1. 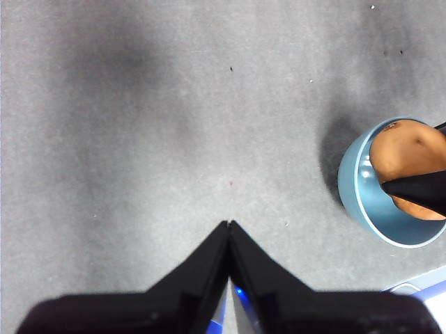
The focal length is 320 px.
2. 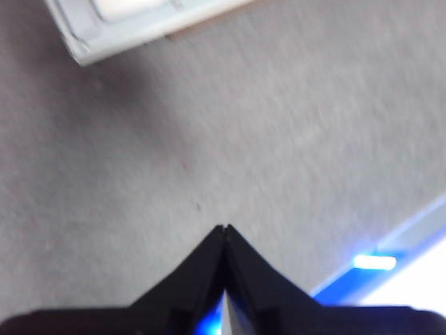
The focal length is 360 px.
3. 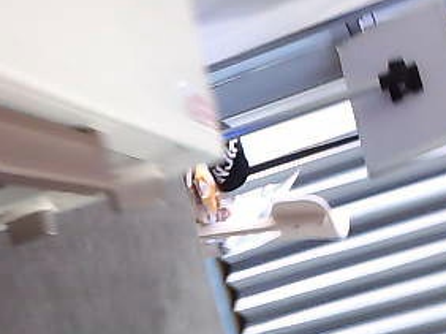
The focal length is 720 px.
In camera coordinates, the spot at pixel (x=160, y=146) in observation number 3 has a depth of 36cm.
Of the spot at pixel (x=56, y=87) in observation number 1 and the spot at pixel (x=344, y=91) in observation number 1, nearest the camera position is the spot at pixel (x=56, y=87) in observation number 1.
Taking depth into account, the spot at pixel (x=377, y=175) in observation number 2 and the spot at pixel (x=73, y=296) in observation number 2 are 28cm apart.
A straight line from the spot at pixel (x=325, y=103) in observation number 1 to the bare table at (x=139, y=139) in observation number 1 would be 20cm long.
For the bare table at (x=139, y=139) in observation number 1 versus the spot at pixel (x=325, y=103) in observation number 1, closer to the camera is the bare table at (x=139, y=139) in observation number 1.
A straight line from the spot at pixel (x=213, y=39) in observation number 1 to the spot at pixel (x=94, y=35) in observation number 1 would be 11cm long.
